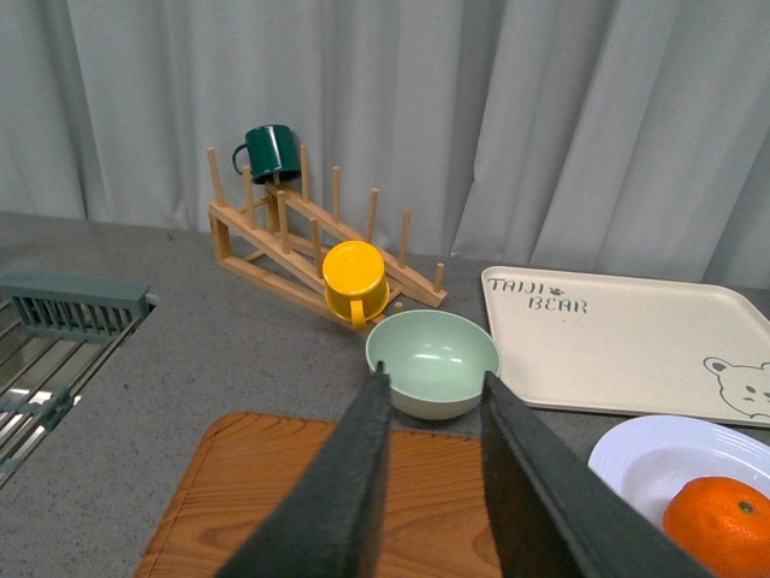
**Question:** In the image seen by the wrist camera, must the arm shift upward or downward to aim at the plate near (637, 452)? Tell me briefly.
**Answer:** Down, as the camera sees it.

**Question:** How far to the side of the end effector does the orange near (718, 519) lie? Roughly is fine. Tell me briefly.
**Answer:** Approximately 23 cm right.

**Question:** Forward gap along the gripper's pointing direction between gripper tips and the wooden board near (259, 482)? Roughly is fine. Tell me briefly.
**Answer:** Around 19 cm to go.

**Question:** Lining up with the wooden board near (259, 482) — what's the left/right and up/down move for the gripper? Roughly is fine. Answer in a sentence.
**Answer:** It needs 12 cm left and 27 cm down.

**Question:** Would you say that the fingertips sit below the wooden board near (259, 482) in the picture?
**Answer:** No.

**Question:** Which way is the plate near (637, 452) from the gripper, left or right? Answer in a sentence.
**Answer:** I'd say right.

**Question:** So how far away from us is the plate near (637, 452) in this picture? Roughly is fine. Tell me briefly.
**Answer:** 44 cm.

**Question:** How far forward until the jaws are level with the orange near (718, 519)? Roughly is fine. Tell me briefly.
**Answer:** Roughly 13 cm.

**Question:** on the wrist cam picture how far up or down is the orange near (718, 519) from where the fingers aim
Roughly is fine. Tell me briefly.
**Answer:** A correction of 24 cm down.

